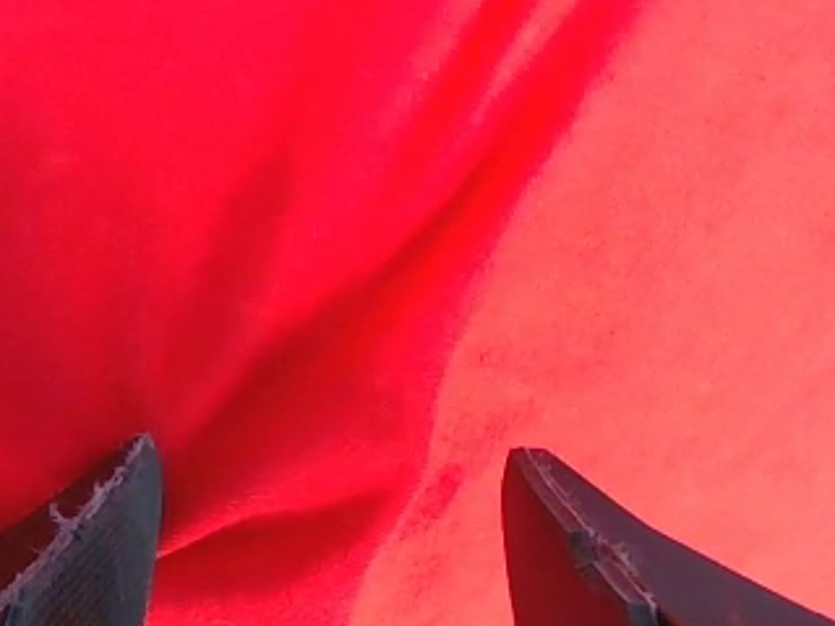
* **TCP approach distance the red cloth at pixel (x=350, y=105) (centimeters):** 3.4
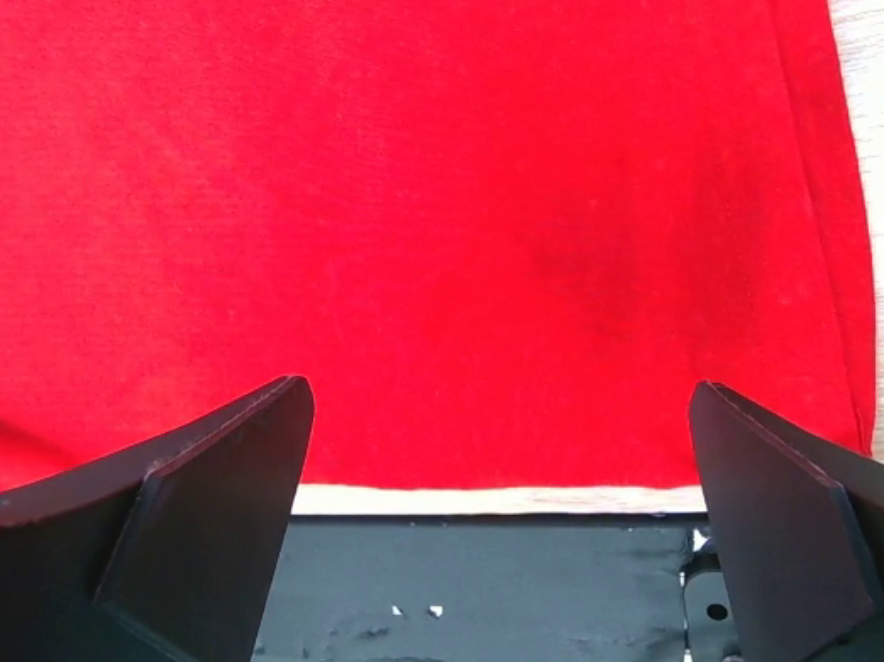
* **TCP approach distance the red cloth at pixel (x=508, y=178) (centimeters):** 7.4
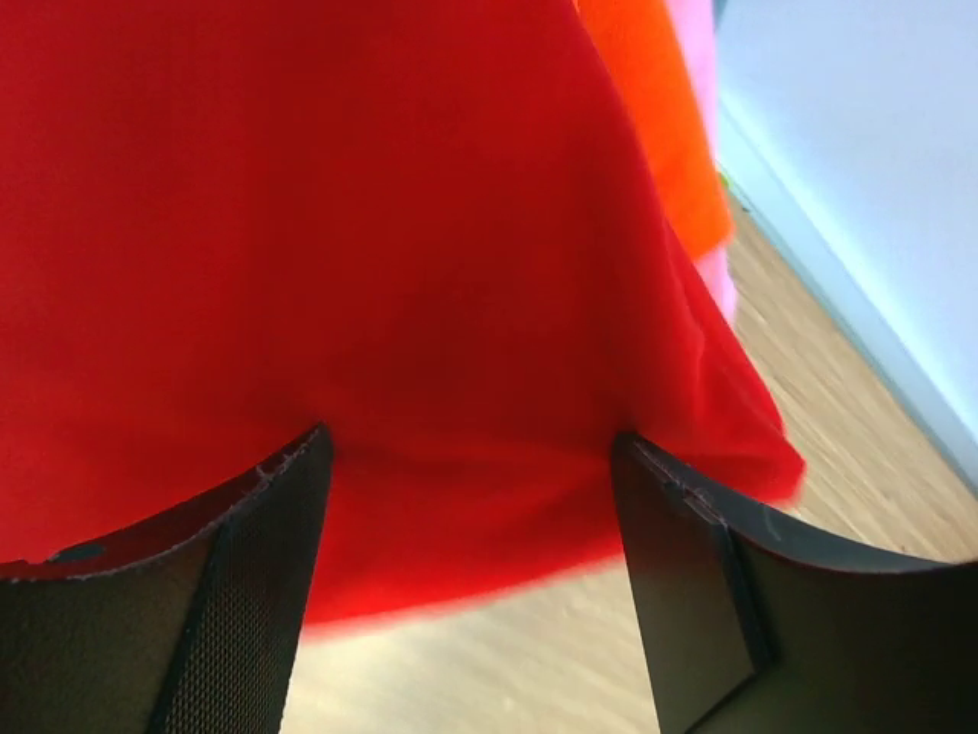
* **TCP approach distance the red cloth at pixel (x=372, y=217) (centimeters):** 3.7
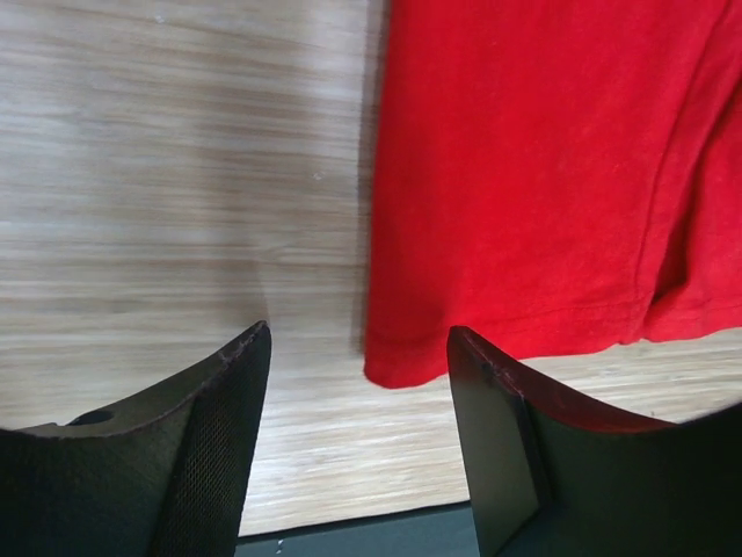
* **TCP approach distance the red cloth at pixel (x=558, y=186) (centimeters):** 4.1
